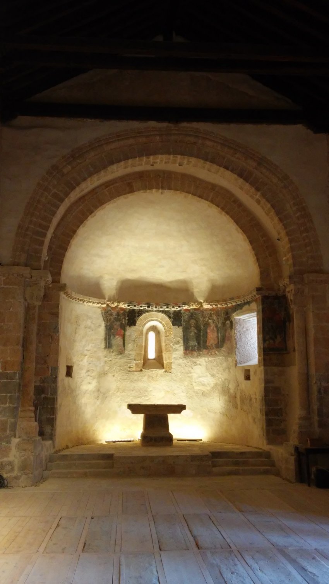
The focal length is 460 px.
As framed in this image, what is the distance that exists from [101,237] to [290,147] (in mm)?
4550

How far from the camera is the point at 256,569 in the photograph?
402 cm

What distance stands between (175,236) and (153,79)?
3632 millimetres

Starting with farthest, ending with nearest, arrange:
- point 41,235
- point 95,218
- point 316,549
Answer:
1. point 95,218
2. point 41,235
3. point 316,549

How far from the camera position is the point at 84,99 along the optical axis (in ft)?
27.9

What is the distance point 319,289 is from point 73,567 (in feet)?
19.5

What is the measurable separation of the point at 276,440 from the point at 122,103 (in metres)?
6.98

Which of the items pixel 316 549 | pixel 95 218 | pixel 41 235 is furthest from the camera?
pixel 95 218

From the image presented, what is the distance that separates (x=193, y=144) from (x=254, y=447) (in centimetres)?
609

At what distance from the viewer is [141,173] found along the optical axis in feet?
33.0

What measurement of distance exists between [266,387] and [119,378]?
146 inches

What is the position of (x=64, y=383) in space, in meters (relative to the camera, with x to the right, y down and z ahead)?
(-2.06, 1.88, 9.46)

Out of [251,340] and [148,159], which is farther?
[251,340]

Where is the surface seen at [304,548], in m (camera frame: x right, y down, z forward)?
(1.37, 2.52, 4.52)

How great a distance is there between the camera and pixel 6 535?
4883 millimetres

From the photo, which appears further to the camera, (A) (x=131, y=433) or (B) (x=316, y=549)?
(A) (x=131, y=433)

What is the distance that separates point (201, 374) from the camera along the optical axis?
11.2 meters

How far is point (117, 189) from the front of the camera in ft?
32.6

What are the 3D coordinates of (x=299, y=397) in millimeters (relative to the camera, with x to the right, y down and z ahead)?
(2341, 1822, 7969)

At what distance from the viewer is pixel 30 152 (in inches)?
324

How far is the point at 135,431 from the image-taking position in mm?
10922

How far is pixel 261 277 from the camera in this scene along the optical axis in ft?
31.1
